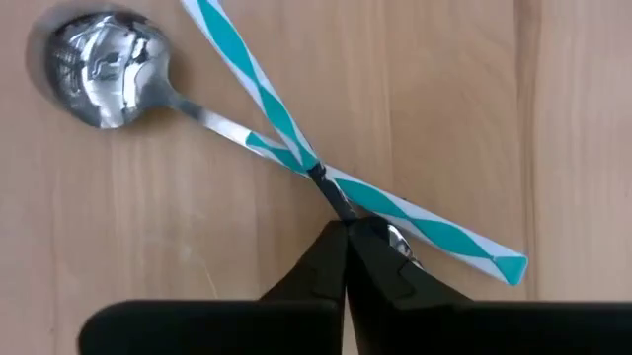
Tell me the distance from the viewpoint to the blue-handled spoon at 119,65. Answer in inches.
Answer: Roughly 3.6 in.
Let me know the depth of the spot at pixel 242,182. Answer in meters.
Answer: Roughly 0.100 m.
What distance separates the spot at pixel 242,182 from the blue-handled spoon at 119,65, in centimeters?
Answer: Roughly 4.9 cm.
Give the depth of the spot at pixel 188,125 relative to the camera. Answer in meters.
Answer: Roughly 0.099 m.
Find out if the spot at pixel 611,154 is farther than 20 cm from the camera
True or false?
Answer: False.
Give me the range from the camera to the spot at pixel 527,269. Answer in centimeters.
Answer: Roughly 10.6 cm.
